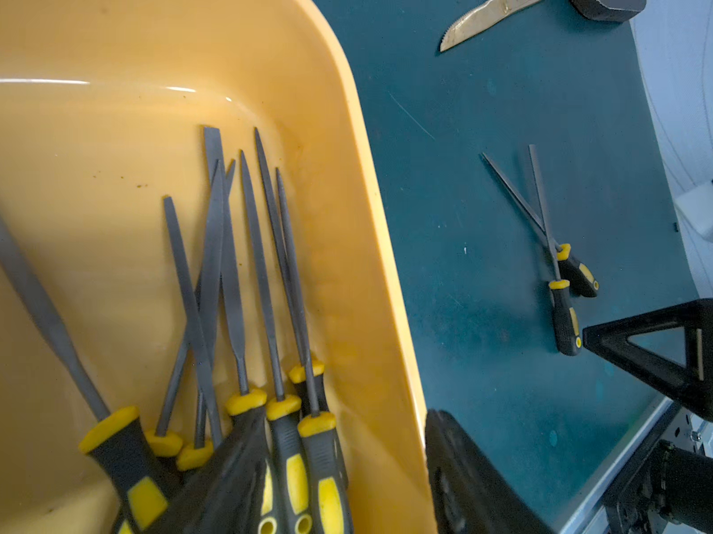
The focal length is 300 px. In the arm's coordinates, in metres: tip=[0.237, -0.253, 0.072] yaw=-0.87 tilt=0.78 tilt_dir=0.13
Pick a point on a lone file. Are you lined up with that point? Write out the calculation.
Lone file: at (18, 268)
Spot straight below the gripper: (299, 393)
Error right in the image ≈ -0.103 m
Error up in the image ≈ 0.049 m
Image right, in the arm's axes = (cos(yaw), sin(yaw)) = (cos(-0.87), sin(-0.87)) = (0.645, -0.764)
Image up, in the arm's axes = (-sin(yaw), cos(yaw)) = (0.764, 0.645)
Move = error right · image right + error up · image up = -0.103 · (0.645, -0.764) + 0.049 · (0.764, 0.645) = (-0.029, 0.110) m
Goal = tip + move = (0.237, -0.253) + (-0.029, 0.110) = (0.208, -0.143) m
Distance to move = √((-0.029)² + 0.110²) = 0.114 m
Lined up (within 0.02 m)? 0.114 ≥ 0.02, so no
